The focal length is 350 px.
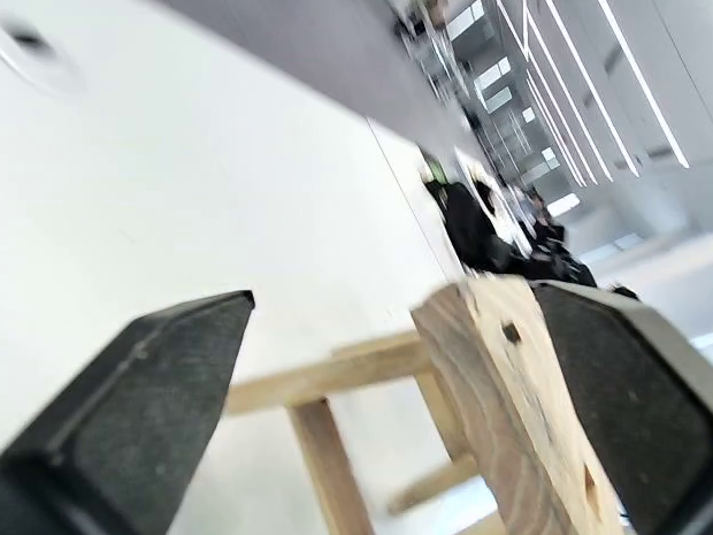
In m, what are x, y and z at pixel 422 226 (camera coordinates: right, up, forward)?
(0.145, 0.090, 0.760)

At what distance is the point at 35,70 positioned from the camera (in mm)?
227

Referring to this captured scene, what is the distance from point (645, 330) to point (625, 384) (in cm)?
1.1

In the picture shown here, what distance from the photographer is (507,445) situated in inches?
4.45

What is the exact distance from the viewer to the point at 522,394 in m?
0.122

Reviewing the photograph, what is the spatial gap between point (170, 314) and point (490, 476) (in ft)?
0.369

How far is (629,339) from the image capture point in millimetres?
60

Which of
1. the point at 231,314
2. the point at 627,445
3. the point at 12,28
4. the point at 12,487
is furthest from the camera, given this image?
the point at 12,28

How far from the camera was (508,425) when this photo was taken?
0.114 meters

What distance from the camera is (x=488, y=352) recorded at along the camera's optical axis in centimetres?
12.3

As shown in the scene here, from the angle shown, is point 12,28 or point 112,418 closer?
point 112,418

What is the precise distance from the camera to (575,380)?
3.06 inches

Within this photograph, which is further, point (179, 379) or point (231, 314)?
point (231, 314)

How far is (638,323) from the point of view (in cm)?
6.1

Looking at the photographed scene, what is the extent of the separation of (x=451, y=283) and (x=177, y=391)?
100 millimetres

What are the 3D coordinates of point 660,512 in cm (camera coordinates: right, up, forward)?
(4.6, -3.7, 4.8)

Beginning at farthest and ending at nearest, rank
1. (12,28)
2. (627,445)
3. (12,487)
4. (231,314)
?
(12,28)
(231,314)
(627,445)
(12,487)

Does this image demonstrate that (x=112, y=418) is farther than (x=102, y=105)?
No

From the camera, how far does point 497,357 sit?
0.124m

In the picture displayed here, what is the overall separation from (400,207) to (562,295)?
63.5 cm

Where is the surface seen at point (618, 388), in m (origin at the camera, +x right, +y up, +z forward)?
(0.049, -0.023, 0.062)

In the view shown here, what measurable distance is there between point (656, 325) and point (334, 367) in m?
0.134

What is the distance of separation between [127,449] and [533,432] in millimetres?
115
